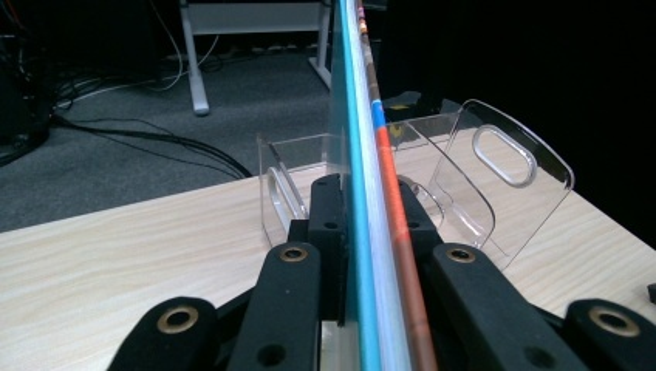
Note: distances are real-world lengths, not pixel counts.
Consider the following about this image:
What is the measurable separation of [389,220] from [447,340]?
26mm

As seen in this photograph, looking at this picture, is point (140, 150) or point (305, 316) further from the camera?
point (140, 150)

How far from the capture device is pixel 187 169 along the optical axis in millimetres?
1389

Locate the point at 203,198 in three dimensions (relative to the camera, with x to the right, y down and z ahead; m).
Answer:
(-0.153, 0.016, 0.412)

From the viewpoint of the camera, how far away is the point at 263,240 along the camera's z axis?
37.7 centimetres

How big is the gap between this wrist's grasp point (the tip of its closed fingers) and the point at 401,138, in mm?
261

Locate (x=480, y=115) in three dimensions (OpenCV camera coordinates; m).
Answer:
(0.164, -0.076, 0.360)

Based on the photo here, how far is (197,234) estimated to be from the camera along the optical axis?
0.37 m

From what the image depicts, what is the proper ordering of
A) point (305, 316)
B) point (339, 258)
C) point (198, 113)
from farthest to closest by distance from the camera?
point (198, 113)
point (339, 258)
point (305, 316)

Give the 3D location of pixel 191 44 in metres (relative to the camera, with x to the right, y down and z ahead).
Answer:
(-0.706, -0.730, 1.720)

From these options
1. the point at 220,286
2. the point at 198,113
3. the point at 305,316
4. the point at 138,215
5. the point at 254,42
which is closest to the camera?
the point at 305,316

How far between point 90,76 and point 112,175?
87.6cm

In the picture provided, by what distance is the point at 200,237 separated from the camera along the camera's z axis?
1.218ft

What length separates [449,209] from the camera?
0.34m

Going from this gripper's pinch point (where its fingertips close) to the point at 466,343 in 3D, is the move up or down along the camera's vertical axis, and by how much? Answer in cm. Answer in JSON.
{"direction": "down", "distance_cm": 1.9}

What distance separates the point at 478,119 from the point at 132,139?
60.25 inches

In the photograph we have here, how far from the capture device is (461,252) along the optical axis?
76mm

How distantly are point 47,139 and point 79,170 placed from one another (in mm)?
282

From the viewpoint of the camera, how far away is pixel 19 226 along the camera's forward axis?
3.652 ft

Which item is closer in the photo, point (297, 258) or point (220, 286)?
point (297, 258)

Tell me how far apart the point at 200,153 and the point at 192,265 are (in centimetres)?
121.7

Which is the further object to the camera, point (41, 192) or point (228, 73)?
point (228, 73)

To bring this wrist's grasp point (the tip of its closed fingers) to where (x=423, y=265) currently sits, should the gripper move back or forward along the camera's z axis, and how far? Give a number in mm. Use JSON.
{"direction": "back", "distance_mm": 34}

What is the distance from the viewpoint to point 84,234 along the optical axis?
35.6 cm

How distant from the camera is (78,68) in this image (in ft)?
5.93

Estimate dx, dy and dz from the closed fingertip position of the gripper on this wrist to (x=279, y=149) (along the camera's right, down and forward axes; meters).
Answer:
(-0.053, -0.040, 0.184)

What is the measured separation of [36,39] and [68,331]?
1.96 m
